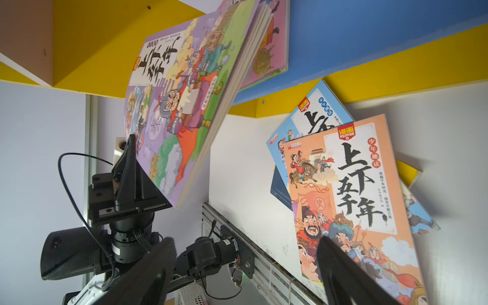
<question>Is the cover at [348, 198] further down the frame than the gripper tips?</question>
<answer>no</answer>
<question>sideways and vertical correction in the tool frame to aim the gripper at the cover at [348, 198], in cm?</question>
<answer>right: 15.6, then down: 8.9</answer>
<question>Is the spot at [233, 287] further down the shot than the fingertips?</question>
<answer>yes</answer>
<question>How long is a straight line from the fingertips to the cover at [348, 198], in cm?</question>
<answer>22.7</answer>
